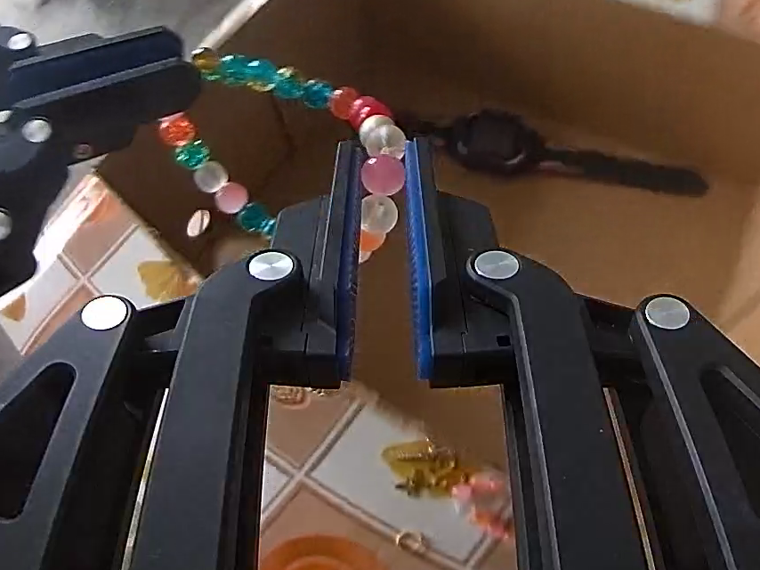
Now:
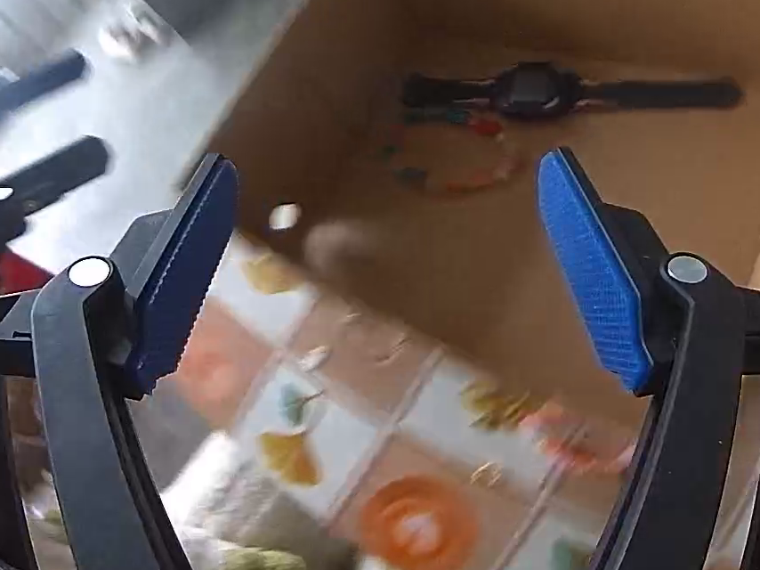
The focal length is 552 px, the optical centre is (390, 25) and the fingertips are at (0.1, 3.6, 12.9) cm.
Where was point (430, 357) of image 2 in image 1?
[352, 407]
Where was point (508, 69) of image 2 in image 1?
[469, 114]
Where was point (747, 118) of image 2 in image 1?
[708, 210]
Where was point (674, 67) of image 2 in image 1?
[641, 145]
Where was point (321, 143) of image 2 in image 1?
[254, 148]
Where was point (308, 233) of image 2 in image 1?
[222, 244]
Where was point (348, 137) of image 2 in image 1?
[284, 148]
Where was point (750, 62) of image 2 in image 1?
[718, 158]
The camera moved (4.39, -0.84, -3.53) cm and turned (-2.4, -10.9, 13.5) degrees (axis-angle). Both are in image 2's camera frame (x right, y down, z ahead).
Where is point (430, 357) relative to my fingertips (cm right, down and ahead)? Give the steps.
Match in image 1: (352, 407)
Lens distortion: large, but it mostly cancels out here
Corrected for the turn = (352, 407) rotated by (2.4, 10.9, -13.5) degrees = (543, 367)
Shift in x = 543 - 430 = 113 px
Pixels from centre = 543 - 390 = 153 px
Depth = (focal length * move right - pixels from centre * move ahead) / shift = (552 * 4.39 - 153 * (-3.53)) / 113 = (2423.28 - (-540.09)) / 113 = 2963.37 / 113 = 26.2 cm
Right of the camera: about 2.2 cm
Down from the camera: about 18.2 cm
Offset = (right, down, depth) - fingertips = (2.2, 18.2, 26.2) - (0.1, 3.6, 12.9) = (2.1, 14.6, 13.3) cm
Between the fingers? no
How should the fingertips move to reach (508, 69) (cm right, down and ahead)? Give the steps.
Match in image 1: (469, 114)
Lens distortion: small
Corrected for the turn = (469, 114) rotated by (2.4, 10.9, -13.5) degrees = (596, 60)
Shift in x = 596 - 508 = 88 px
Pixels from centre = 596 - 390 = 206 px
Depth = (focal length * move right - pixels from centre * move ahead) / shift = (552 * 4.39 - 206 * (-3.53)) / 88 = (2423.28 - (-727.18)) / 88 = 3150.46 / 88 = 35.8 cm
Right of the camera: about 7.8 cm
Down from the camera: about 2.9 cm
Offset = (right, down, depth) - fingertips = (7.8, 2.9, 35.8) - (0.1, 3.6, 12.9) = (7.7, -0.7, 22.9) cm
Between the fingers? no
